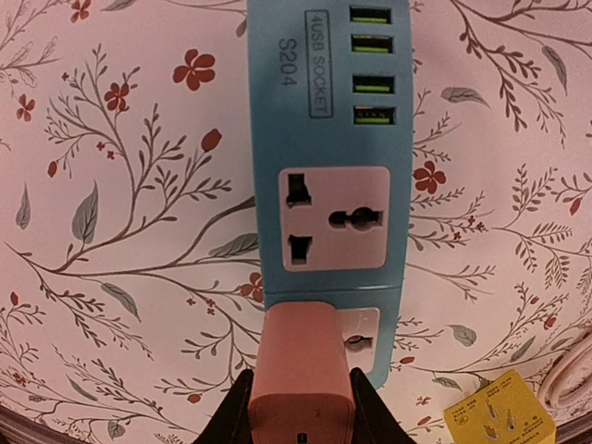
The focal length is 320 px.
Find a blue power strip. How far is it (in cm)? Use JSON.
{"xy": [331, 62], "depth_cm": 8.2}
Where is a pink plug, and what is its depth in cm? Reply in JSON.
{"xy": [301, 404], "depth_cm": 6.9}
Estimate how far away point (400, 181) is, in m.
0.094
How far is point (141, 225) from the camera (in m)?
0.128
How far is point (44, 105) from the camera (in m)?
0.108
